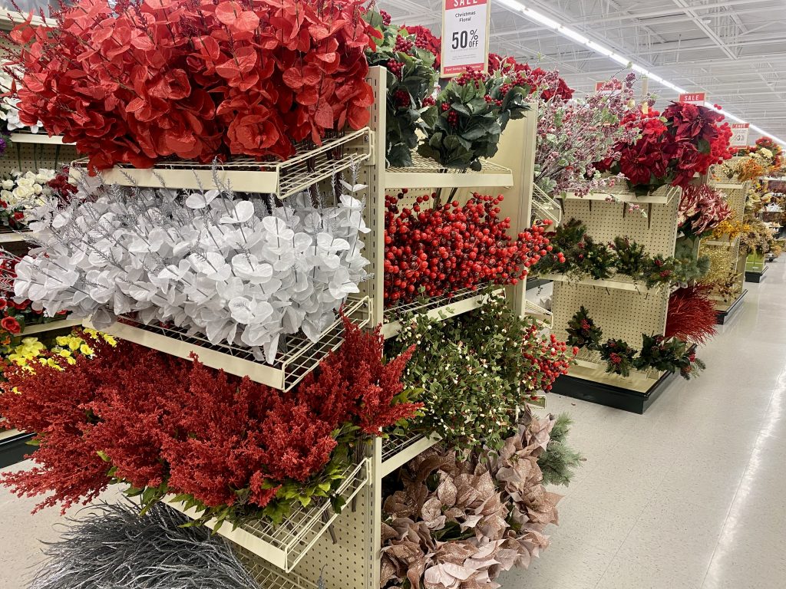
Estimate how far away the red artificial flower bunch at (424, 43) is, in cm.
187.1
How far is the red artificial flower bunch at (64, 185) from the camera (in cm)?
168.1
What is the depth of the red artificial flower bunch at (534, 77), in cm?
223.0
